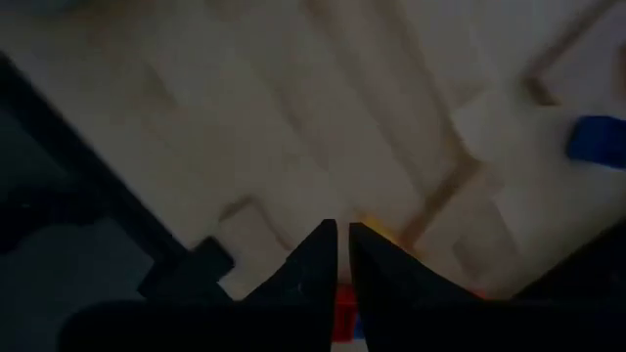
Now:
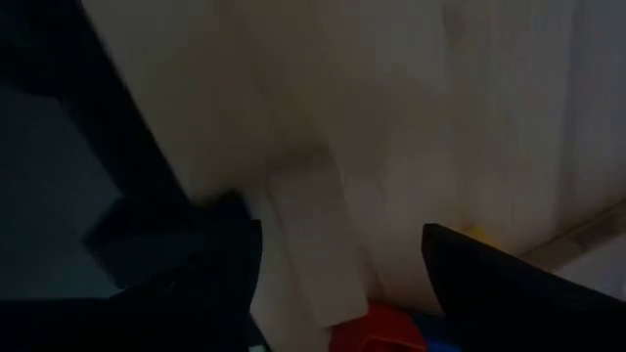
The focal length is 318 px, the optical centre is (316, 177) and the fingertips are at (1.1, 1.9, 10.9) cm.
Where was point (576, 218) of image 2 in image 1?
[432, 190]
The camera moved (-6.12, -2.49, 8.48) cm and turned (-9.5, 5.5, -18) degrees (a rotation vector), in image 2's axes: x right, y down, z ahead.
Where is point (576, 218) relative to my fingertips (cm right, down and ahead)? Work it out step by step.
Match in image 1: (432, 190)
Lens distortion: small
Without the rotation = (432, 190) rotated by (9.5, -5.5, 18) degrees = (397, 168)
Parallax in x = 397 − 576 = -179 px
Pixels from centre = 397 − 316 = 81 px
Depth = (focal length × move right − pixels from centre × move ahead) / parallax = (318 × (-6.12) − 81 × 8.48) / (-179) = (-1946.16 − 686.88) / (-179) = -2633.04 / (-179) = 14.7 cm
Right of the camera ≈ 12.2 cm
Down from the camera ≈ 1.9 cm
Offset = (right, down, depth) − fingertips = (12.2, 1.9, 14.7) − (1.1, 1.9, 10.9) = (11.1, 0.0, 3.8) cm
Is that point where the fingertips would close? no
